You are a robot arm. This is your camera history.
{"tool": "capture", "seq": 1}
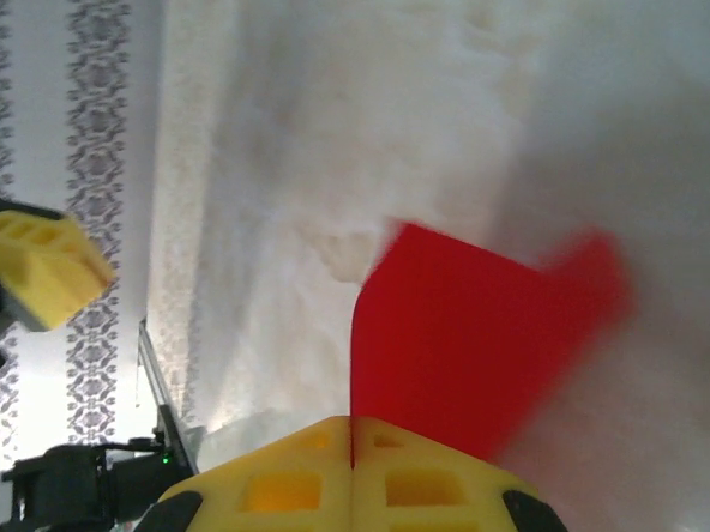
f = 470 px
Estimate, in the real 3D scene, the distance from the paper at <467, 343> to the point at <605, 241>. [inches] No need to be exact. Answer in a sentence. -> The direct distance between the paper at <467, 343> and the point at <605, 241> works out to 2 inches.
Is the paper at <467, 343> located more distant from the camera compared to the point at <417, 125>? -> No.
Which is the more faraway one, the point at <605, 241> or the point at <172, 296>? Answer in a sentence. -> Ranking the point at <605, 241> and the point at <172, 296> by depth, the farther comes out as the point at <172, 296>.
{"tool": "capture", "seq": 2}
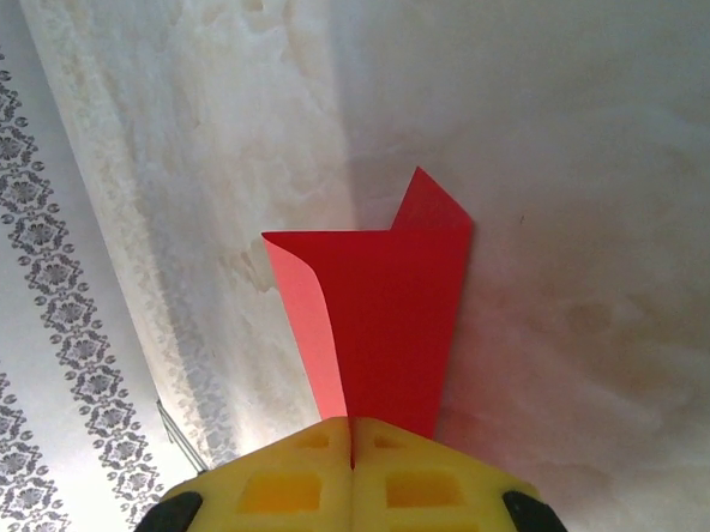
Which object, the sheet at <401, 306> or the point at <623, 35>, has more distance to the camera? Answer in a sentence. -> Checking the sheet at <401, 306> against the point at <623, 35>, the farther from the camera turns out to be the sheet at <401, 306>.
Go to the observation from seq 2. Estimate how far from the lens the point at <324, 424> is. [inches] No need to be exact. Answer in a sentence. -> From the lens, the point at <324, 424> is about 3 inches away.
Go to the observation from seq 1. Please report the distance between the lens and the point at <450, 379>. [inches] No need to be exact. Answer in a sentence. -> The distance between the lens and the point at <450, 379> is 6 inches.
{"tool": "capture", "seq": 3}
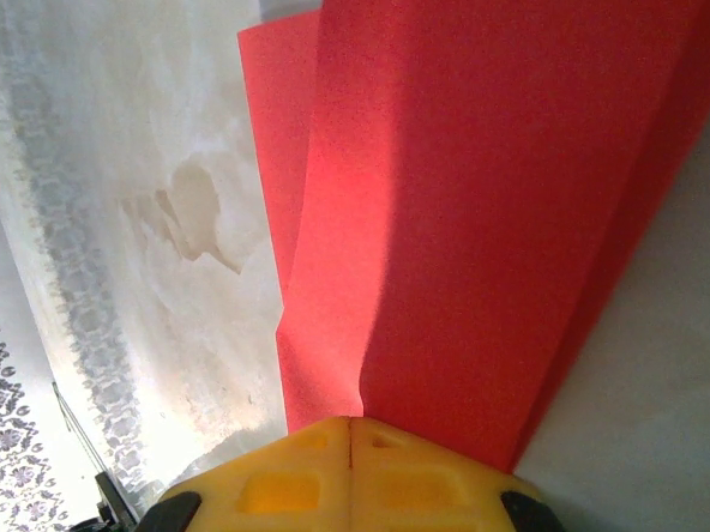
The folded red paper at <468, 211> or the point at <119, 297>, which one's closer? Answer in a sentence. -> In this photo, of the point at <119, 297> and the folded red paper at <468, 211>, the one closer to the camera is the folded red paper at <468, 211>.
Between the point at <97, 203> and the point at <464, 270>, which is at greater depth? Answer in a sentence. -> Between the point at <464, 270> and the point at <97, 203>, the one that lies farther from the camera is the point at <97, 203>.
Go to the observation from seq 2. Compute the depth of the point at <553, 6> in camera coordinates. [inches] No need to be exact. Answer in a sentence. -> The depth of the point at <553, 6> is 3 inches.
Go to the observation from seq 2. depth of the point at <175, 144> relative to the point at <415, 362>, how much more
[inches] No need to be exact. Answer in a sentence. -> Depth-wise, the point at <175, 144> exceeds the point at <415, 362> by 6 inches.
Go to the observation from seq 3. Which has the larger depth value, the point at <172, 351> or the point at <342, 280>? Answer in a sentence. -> Comparing the point at <342, 280> and the point at <172, 351>, the more distant object is the point at <172, 351>.
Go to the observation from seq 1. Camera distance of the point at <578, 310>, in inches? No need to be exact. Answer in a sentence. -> The distance from the camera to the point at <578, 310> is 5 inches.
